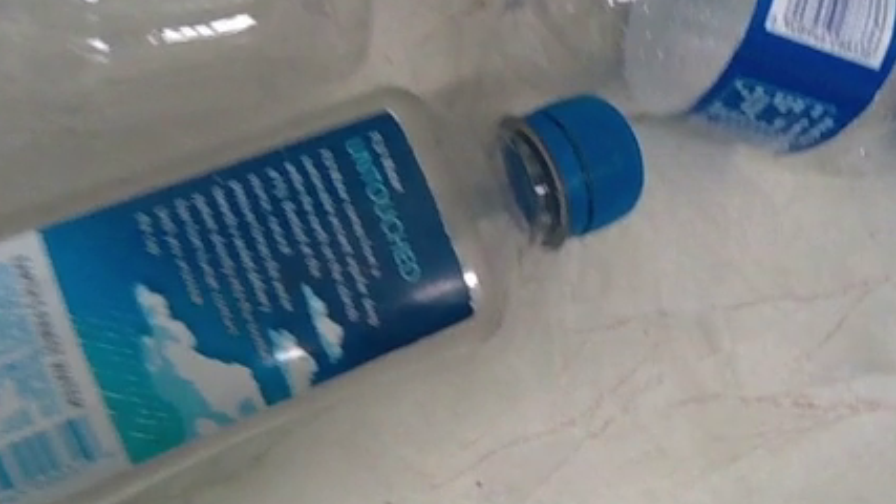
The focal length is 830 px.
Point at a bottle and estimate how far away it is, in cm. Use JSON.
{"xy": [55, 349], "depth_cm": 12.5}
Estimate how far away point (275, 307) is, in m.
0.134
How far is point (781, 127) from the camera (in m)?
0.199
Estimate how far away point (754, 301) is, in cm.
22.7
